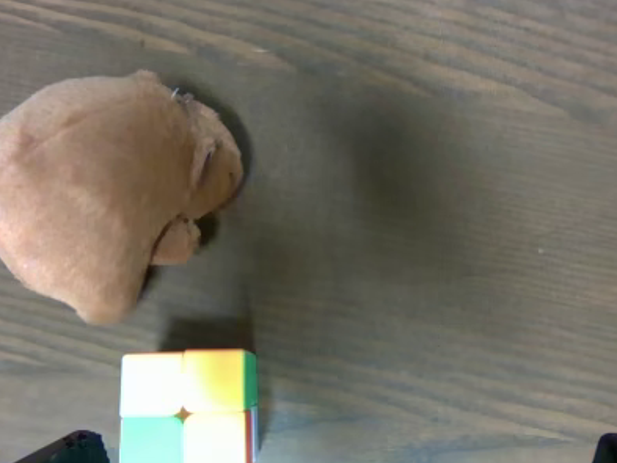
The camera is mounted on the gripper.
If horizontal pixel positions are counted from the image's right edge, is the small coloured puzzle cube at x=189, y=390's value smaller or larger than the gripper's?

Larger

Does the small coloured puzzle cube at x=189, y=390 sit sideways between the brown plush toy and the image's left edge?

No

Seen through the back of a slide of this image, which side holds the brown plush toy, left or right?

Right

